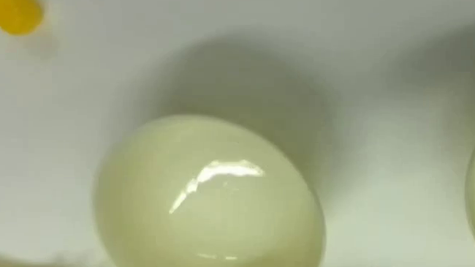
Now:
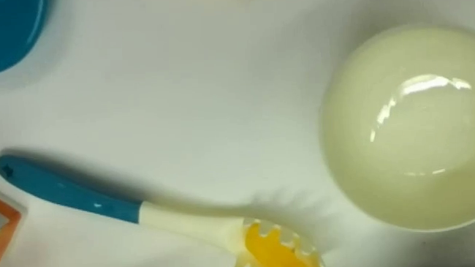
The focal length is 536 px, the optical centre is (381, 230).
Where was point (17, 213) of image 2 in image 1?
out of view
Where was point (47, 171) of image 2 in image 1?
out of view
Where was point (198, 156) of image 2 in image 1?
out of view
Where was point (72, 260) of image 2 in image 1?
out of view
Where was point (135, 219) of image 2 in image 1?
out of view
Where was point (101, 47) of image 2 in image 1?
out of view
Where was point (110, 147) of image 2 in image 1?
out of view
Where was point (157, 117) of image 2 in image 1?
out of view
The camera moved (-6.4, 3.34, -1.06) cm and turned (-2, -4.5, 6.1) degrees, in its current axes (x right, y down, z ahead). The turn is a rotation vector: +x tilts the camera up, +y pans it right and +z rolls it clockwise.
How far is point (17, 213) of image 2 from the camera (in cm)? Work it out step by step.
Match in image 1: out of view, so can't triangulate
Depth ~ 27.1 cm
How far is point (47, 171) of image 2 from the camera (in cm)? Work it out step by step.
Match in image 1: out of view, so can't triangulate
Depth ~ 25.6 cm
